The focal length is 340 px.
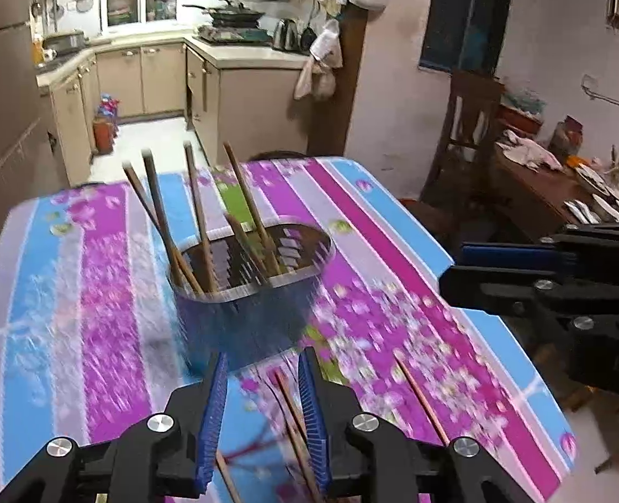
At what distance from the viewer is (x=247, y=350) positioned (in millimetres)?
333

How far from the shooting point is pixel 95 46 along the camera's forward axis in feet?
6.982

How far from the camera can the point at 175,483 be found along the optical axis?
0.060 metres

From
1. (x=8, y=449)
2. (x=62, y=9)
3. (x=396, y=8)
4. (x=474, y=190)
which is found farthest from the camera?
(x=62, y=9)

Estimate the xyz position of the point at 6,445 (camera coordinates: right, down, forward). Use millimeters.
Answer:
(-318, 210, 208)

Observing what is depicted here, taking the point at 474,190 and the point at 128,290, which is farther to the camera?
the point at 474,190

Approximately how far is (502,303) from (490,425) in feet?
1.134

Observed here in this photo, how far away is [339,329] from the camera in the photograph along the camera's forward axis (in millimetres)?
425

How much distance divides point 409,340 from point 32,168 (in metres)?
1.129

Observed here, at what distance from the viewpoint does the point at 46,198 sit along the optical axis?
0.522 meters

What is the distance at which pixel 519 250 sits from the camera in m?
0.132

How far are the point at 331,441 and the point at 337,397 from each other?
18 mm

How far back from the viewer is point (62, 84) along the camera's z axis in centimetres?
125.7

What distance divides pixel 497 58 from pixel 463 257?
96.41 inches

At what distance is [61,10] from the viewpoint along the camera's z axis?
187.0cm

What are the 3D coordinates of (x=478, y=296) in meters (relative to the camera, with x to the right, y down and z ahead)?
(0.069, 0.017, 0.125)

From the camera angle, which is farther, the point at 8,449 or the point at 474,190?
the point at 474,190
